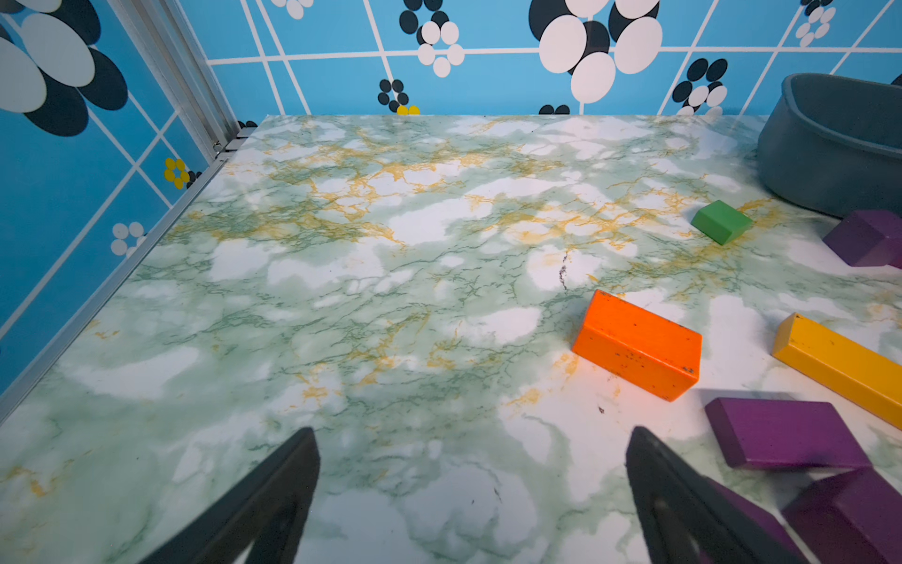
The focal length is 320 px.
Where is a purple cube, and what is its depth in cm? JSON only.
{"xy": [772, 433], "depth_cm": 15.6}
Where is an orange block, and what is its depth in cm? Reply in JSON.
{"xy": [627, 339], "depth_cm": 17.1}
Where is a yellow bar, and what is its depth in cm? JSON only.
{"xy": [831, 359], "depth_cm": 18.2}
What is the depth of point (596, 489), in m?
0.152
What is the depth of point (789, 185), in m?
0.290
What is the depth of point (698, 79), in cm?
40.4
